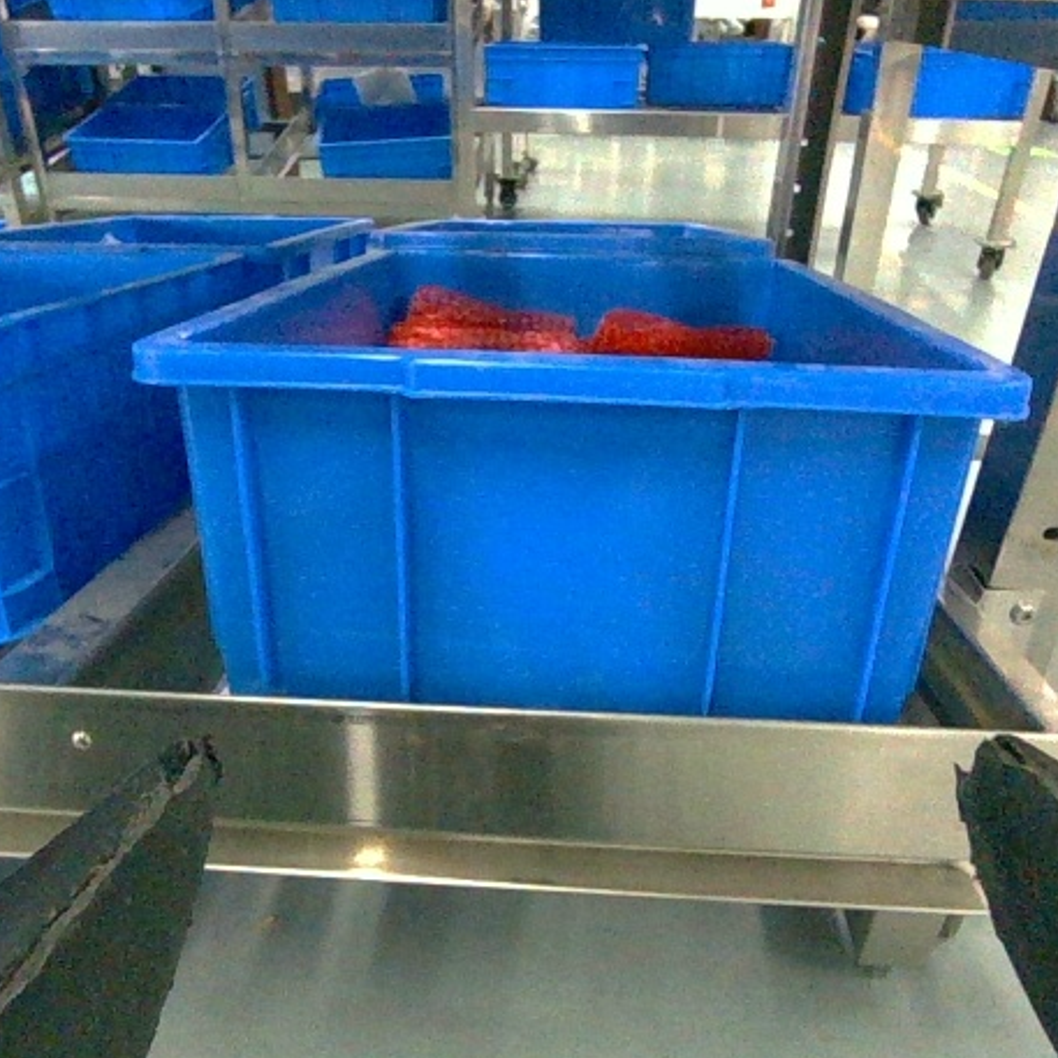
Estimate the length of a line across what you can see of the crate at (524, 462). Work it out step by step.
Physical size ≈ 32.0 cm
Edge pixels: (186, 448), (968, 482)
Apparent size = √((968 - 186)² + (482 - 448)²) = 783 px
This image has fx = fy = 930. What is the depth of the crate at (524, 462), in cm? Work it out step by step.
Distance = focal length · physical size / apparent size = 930 · 32.0 / 783 = 38.0 cm
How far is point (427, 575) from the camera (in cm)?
40.5
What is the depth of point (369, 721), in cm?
40.1
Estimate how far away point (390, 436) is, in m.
0.376
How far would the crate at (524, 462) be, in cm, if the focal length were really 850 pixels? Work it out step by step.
Distance = focal length · physical size / apparent size = 850 · 32.0 / 783 = 34.7 cm
